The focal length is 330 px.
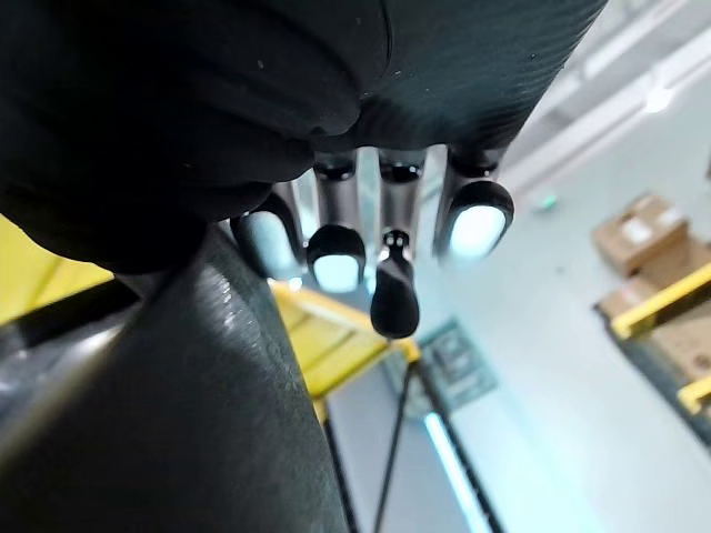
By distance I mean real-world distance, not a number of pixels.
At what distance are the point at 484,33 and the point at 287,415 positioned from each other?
0.080 metres

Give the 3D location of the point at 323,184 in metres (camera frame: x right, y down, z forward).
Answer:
(-0.008, -0.034, 0.120)

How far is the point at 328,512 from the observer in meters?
0.072

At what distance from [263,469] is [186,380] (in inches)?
0.68

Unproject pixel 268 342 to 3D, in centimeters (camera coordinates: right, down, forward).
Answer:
(-1.6, 1.3, 6.9)

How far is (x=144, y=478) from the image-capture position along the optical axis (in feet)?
0.121

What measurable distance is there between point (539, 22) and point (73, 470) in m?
0.098

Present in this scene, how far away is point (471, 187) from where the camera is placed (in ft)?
0.338

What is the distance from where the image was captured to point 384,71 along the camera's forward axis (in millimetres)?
67

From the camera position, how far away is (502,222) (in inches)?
4.12

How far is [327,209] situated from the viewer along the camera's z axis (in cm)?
12.5

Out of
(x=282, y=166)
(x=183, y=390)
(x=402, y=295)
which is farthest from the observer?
(x=402, y=295)

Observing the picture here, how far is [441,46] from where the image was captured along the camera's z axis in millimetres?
63

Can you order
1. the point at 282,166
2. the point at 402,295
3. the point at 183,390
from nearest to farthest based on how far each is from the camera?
the point at 183,390, the point at 282,166, the point at 402,295

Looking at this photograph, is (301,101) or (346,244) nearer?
(301,101)

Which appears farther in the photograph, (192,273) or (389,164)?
(389,164)

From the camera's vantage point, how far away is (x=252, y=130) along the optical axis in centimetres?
5.7

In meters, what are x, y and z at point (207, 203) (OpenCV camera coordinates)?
(-0.027, -0.015, 0.066)

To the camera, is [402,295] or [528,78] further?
[402,295]

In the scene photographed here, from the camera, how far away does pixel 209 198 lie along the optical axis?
65 mm

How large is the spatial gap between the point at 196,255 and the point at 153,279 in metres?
0.010
